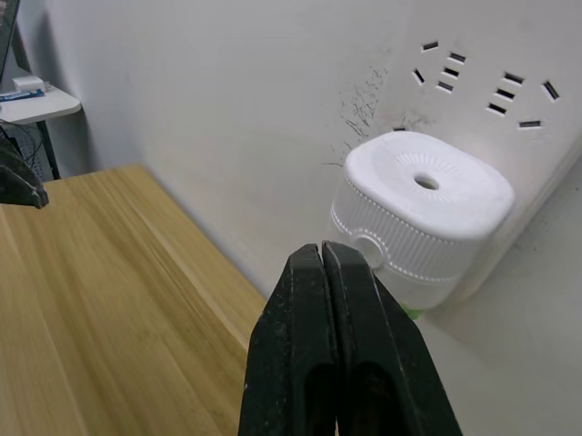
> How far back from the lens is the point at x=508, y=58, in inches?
Somewhere near 5.3 in.
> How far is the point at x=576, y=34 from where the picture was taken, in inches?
It's about 4.7 in away.
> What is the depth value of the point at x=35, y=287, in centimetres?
That's 36.5 cm.
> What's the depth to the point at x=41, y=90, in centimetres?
Looks like 88.4 cm.
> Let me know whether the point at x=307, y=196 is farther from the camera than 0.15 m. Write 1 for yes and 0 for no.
1
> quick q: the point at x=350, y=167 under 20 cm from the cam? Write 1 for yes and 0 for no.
1
